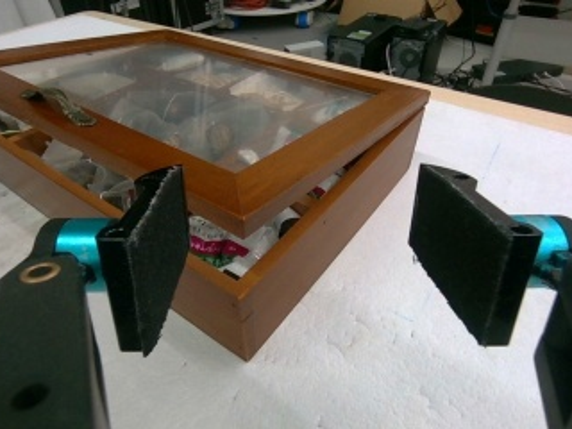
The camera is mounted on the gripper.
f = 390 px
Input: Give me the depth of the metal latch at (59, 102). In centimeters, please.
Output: Close to 19 centimeters.
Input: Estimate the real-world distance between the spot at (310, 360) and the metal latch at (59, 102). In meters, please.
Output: Somewhere around 0.18 meters.
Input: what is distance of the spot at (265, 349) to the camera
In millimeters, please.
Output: About 186 millimeters.
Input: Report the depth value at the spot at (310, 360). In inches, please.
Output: It's roughly 7 inches from the lens.
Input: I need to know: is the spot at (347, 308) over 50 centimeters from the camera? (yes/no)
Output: no
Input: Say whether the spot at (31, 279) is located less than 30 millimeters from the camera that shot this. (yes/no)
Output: no
